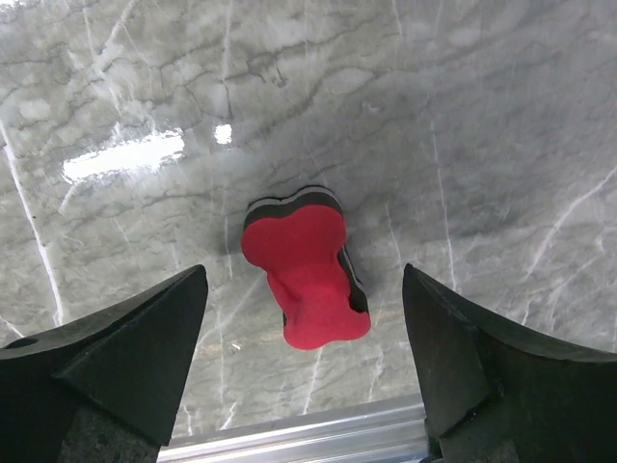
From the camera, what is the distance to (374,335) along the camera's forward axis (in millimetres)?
197

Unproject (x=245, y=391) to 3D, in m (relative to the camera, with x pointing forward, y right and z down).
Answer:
(0.217, -0.041, 0.093)

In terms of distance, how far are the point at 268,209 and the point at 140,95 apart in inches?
2.27

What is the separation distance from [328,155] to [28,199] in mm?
115

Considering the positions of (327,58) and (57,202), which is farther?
(57,202)

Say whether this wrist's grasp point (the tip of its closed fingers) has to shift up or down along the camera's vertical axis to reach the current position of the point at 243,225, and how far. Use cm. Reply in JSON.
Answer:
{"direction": "up", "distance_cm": 2.0}

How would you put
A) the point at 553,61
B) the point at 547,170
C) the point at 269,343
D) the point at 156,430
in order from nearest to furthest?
the point at 156,430 → the point at 553,61 → the point at 547,170 → the point at 269,343

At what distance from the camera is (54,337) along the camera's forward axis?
0.080 m

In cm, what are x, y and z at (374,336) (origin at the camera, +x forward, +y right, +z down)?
(19.7, 3.0, 5.5)

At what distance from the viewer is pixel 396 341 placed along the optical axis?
0.201m

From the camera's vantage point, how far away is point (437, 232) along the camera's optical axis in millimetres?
163

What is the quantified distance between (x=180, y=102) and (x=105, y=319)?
74mm

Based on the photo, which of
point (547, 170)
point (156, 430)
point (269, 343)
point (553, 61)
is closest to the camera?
point (156, 430)

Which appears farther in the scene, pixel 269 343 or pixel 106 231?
pixel 269 343

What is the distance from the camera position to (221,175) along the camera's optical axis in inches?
5.60

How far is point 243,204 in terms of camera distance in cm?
15.0

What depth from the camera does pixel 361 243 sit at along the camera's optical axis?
164mm

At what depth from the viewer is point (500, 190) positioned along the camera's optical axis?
0.503ft

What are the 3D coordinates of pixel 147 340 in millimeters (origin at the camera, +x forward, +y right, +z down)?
(99, -45, 29)

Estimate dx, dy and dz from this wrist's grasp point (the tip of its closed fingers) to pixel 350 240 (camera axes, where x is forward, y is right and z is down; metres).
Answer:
(0.013, 0.020, -0.014)

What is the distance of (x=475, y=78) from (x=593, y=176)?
0.070 metres

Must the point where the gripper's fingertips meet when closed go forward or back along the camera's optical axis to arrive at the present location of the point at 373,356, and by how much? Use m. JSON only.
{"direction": "forward", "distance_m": 0.057}

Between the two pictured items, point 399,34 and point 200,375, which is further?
point 200,375

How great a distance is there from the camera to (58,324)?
180 millimetres

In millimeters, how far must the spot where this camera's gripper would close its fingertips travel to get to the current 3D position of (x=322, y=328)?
28
